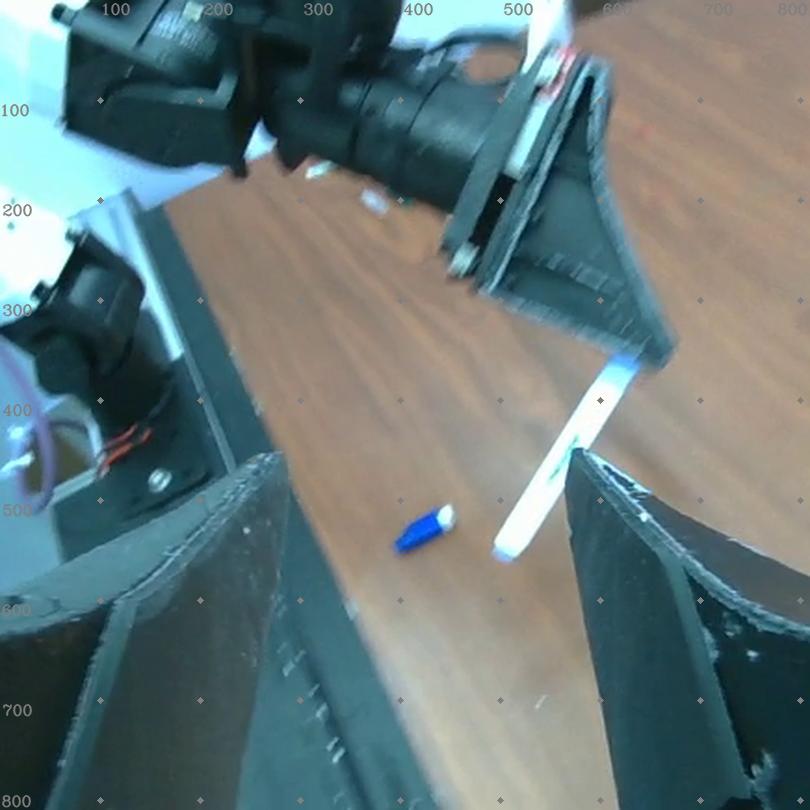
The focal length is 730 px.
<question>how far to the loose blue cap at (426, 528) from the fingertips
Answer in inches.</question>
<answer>12.3 in</answer>
